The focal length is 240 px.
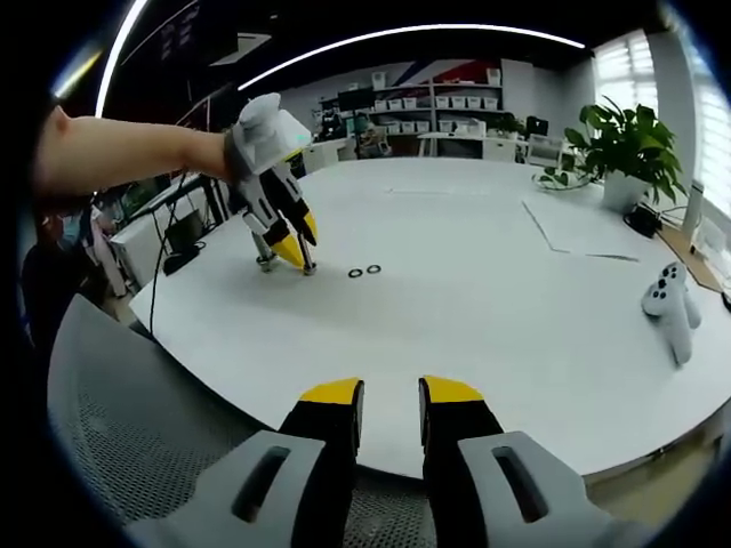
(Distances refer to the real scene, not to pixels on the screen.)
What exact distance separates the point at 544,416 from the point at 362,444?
142mm

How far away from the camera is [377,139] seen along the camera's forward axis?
400.9 cm

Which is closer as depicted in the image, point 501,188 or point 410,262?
point 410,262

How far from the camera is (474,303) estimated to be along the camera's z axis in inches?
9.79

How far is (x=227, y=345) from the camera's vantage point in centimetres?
23.2

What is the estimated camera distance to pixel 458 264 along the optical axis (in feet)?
1.022

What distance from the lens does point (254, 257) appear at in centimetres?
40.5

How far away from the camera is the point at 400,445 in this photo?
0.139m

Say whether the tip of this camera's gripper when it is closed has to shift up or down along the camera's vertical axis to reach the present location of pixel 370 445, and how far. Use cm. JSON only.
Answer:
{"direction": "down", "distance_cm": 6.8}

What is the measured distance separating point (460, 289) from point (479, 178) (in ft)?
1.843

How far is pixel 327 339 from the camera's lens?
0.762 ft

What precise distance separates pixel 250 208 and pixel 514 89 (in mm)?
5596

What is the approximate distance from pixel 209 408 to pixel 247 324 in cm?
11.7

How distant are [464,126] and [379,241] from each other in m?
3.448

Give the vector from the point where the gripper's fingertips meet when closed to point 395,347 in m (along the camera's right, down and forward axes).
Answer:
(0.004, 0.013, 0.088)

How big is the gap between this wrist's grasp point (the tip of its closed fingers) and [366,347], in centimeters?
9.5

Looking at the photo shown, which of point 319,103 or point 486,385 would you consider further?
point 319,103

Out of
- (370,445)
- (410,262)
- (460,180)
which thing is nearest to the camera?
(370,445)

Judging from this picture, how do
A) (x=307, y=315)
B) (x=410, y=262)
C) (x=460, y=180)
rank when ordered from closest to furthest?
(x=307, y=315) < (x=410, y=262) < (x=460, y=180)

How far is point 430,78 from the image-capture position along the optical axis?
3869 mm

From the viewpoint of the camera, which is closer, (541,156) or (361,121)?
(541,156)

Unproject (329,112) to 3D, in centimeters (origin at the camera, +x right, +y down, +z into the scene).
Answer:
(-116.1, -378.3, 465.1)

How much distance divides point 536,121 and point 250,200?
13.103 feet

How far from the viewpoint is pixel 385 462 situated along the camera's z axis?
0.129 metres

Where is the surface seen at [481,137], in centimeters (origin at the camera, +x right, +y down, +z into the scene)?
(129.3, -172.6, 250.4)

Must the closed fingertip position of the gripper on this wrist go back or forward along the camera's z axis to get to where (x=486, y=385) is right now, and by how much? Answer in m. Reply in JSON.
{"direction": "forward", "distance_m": 0.041}

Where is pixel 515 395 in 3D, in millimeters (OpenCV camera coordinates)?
(110, 98, 154)
